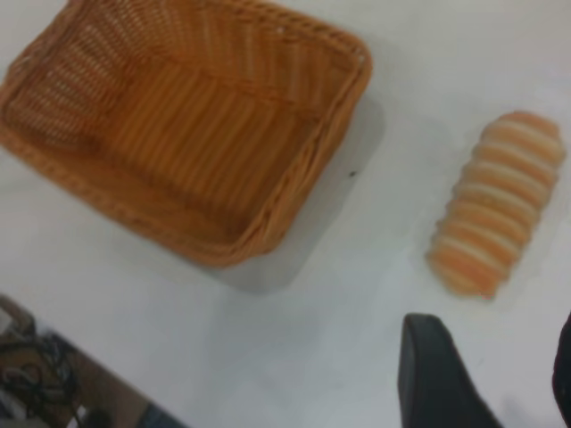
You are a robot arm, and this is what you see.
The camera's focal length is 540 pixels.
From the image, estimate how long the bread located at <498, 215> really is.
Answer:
0.150 m, roughly.
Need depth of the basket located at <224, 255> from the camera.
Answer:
Somewhere near 0.365 m.
